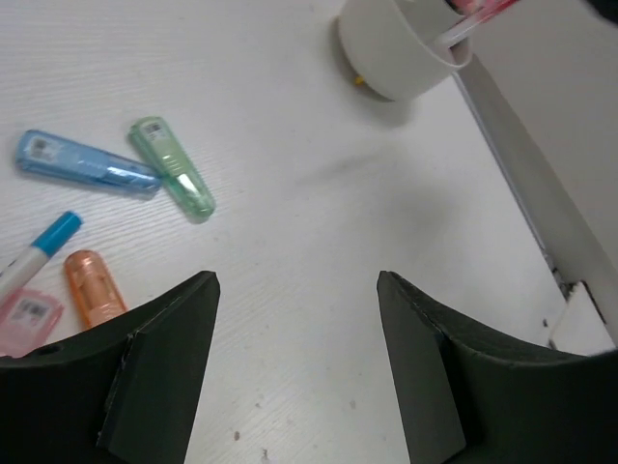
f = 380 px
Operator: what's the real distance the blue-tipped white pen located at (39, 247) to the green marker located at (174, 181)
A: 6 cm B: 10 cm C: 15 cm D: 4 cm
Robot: B
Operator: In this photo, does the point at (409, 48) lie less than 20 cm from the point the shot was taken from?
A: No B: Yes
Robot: A
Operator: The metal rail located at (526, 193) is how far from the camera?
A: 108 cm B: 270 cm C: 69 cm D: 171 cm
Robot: C
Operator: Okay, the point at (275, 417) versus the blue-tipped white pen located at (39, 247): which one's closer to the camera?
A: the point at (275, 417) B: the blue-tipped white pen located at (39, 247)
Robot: B
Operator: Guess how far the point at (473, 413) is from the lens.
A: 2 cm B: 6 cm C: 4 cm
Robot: B
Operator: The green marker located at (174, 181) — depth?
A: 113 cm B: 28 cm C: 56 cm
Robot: B
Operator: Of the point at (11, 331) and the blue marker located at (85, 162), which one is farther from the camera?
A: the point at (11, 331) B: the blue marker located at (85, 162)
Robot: B
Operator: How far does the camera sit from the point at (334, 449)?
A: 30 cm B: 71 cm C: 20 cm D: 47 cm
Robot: A
